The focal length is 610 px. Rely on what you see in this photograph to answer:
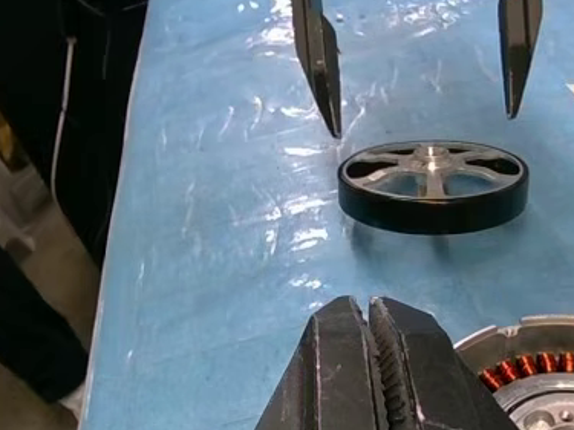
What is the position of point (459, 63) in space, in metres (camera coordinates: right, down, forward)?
(0.109, -0.095, 0.389)

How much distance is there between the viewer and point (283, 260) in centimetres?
27.9

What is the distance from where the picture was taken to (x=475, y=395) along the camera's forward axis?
7.1 centimetres

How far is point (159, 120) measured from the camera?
16.24 inches

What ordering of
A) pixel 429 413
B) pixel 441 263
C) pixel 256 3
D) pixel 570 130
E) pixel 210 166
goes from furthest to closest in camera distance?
pixel 256 3 → pixel 210 166 → pixel 570 130 → pixel 441 263 → pixel 429 413

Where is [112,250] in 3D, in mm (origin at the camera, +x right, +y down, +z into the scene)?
(-91, 19, 313)

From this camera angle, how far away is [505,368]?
181 millimetres

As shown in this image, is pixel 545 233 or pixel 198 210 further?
pixel 198 210

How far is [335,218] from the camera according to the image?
0.29 meters

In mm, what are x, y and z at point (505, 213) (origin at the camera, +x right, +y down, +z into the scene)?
(86, 0, 240)

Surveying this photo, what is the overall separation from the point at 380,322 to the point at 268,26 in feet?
1.45

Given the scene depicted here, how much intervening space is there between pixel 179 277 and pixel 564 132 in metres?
0.21

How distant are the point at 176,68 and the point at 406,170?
0.884 feet

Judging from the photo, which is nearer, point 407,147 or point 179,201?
point 407,147

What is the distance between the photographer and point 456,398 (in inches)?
2.75

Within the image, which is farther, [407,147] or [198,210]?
[198,210]

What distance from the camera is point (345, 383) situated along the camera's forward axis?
73 millimetres

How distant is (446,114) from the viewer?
34.6cm

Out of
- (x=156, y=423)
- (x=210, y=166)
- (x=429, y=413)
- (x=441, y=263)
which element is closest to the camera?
(x=429, y=413)

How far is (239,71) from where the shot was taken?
444 millimetres

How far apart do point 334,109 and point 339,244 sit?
0.06 metres

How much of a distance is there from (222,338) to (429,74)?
0.23m
